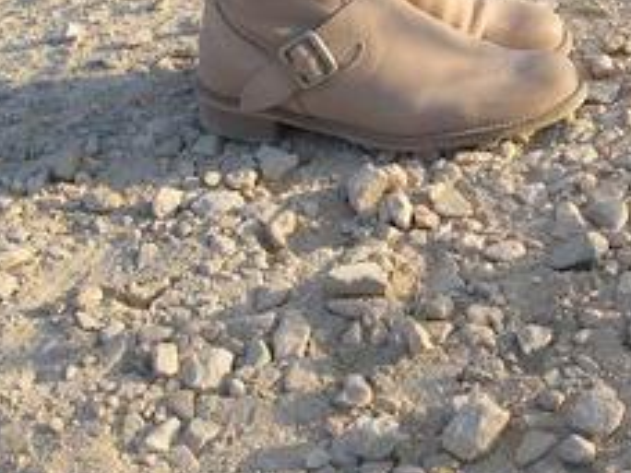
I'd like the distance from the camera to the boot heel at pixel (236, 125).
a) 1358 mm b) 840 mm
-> a
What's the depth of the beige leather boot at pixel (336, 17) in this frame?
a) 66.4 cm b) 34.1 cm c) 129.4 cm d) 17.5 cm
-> c
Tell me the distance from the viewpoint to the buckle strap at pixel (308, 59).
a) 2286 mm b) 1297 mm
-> b
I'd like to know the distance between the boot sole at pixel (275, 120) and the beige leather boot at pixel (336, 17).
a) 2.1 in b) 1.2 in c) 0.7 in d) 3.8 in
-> d
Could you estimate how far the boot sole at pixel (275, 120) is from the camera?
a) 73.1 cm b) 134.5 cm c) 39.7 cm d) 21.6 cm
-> b
